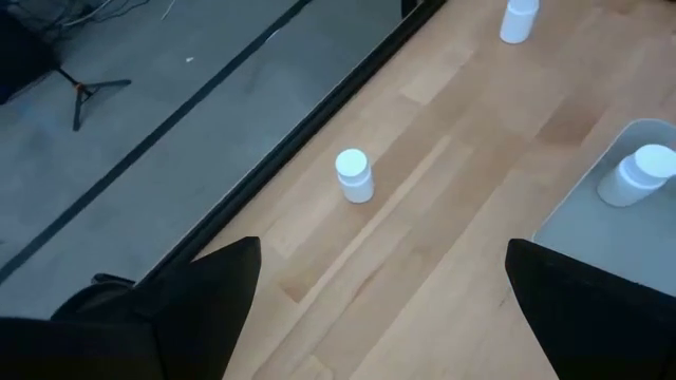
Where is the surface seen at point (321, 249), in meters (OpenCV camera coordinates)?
(-0.024, 0.069, 0.421)

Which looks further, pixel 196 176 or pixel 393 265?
pixel 196 176

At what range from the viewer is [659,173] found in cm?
31.8

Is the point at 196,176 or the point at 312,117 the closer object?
the point at 312,117

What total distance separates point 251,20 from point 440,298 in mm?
2140

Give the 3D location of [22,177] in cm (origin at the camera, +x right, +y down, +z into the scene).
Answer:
(-168.6, -8.2, 179.2)

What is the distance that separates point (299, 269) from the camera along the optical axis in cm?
41.4

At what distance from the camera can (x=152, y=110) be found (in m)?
1.848

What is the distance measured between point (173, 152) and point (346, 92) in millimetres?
1445

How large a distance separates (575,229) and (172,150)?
173.3cm

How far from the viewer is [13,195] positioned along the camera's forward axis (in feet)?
5.728

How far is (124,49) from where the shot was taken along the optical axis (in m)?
2.136

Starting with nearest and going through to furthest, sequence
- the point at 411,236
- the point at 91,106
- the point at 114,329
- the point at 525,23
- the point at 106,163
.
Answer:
the point at 114,329
the point at 411,236
the point at 525,23
the point at 106,163
the point at 91,106

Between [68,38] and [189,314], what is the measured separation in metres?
3.063

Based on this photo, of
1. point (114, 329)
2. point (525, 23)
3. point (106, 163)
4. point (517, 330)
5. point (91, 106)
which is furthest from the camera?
point (91, 106)

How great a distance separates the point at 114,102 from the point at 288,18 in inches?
43.71

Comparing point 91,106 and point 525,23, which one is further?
point 91,106

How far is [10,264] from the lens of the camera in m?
1.565

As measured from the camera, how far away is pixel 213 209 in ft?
1.488

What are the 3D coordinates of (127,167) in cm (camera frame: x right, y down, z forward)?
(-107.0, -13.0, 169.9)

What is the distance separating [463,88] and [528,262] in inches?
17.89

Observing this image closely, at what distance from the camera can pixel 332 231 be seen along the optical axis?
42.9 cm

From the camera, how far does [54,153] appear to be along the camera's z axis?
6.006 feet
